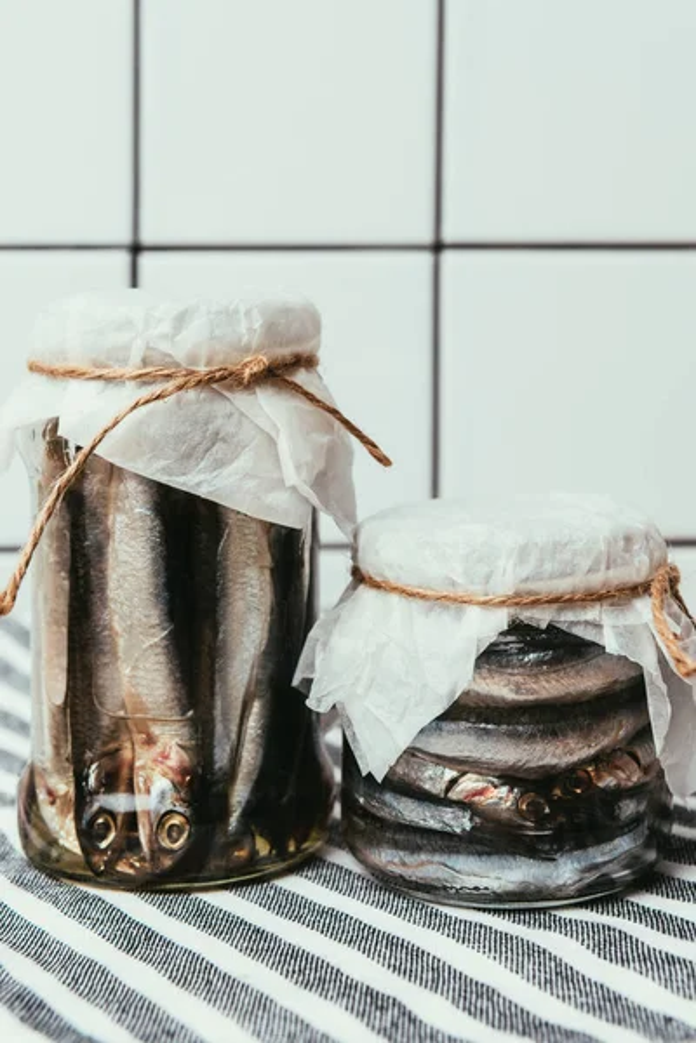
What's the camera's distance to the tall glass jar at (166,687) in mm? A rough figure will do. Just the number.
Answer:
648
For the log: distance between the short glass jar at (507,699) and the tall glass jar at (166,687) in mm? A rough figure will do. Just the number.
Answer:
102
To pick up the short glass jar at (507,699), how wide is it across in mm? A rough figure will do. Just the number.
Answer:
111
How wide is the tall glass jar at (166,687), so I know how far to open the claw in mm? A rough figure will do. Just the number.
Answer:
80
